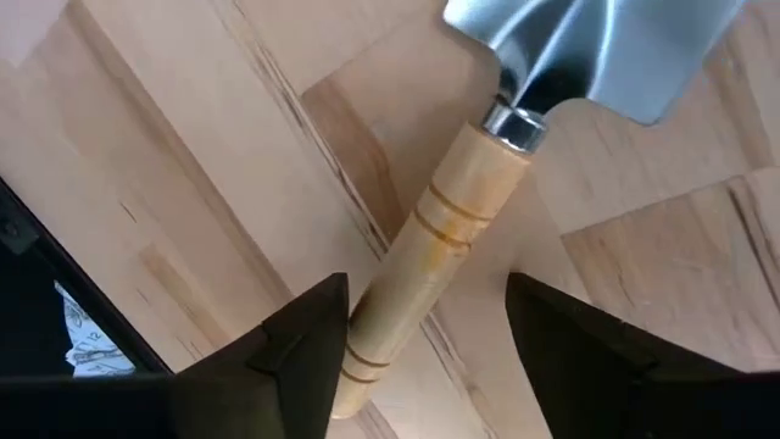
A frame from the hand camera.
Alignment to the wooden-handled trowel, two components please: lateral and vertical. Use a full sentence. The end effector points straight at the wooden-handled trowel after shifting 0.029 metres to the right and 0.059 metres up.
how far is the hand from the wooden tool handle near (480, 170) at the finger tips
Use a full sentence. From the fingertips, the distance to the wooden tool handle comes to 0.042 metres.
Estimate the distance from the camera to the wooden-handled trowel. Use a full sentence. The distance from the camera to the wooden-handled trowel is 0.071 metres.
